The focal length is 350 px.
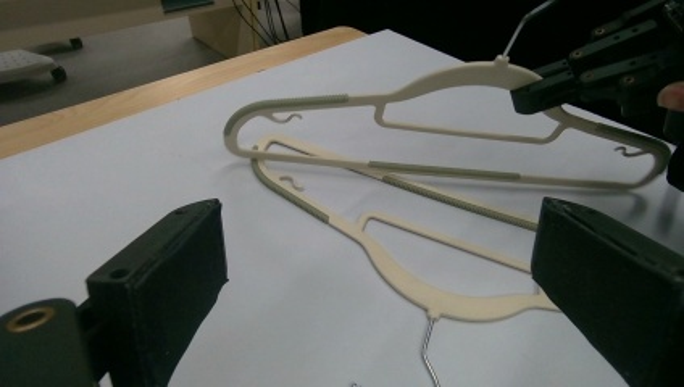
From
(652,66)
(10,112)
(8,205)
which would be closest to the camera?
(652,66)

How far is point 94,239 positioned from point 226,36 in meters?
1.708

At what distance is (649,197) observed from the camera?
13.77 inches

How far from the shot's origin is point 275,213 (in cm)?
29.9

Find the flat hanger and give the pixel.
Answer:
(387, 270)

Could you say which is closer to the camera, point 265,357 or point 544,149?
point 265,357

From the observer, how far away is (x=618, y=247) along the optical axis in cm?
6.9

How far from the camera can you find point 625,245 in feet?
0.223

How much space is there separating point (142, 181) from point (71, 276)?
0.099m

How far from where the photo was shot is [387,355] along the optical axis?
0.223 m

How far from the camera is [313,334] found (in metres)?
0.229

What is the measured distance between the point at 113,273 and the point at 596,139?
505 millimetres

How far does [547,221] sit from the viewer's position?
0.087m

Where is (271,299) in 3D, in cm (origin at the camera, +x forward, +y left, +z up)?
(24.4, 4.9, -7.4)

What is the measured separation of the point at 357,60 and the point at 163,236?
1.635 feet

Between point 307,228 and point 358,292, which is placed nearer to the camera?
point 358,292

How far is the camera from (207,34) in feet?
6.007

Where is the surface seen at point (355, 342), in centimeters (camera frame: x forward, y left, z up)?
(22.7, -0.9, -9.7)
